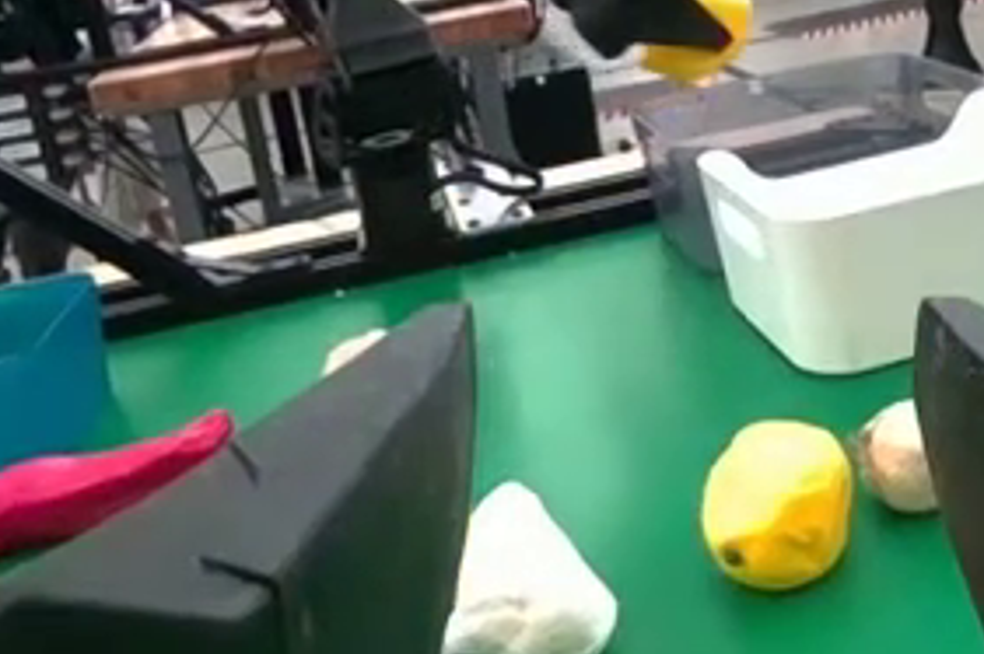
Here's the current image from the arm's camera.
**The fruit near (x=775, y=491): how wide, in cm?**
4.9 centimeters

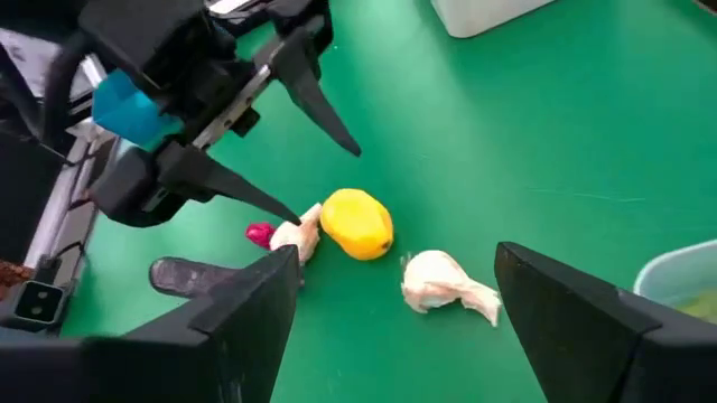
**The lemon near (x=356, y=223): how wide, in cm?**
4.5 centimeters

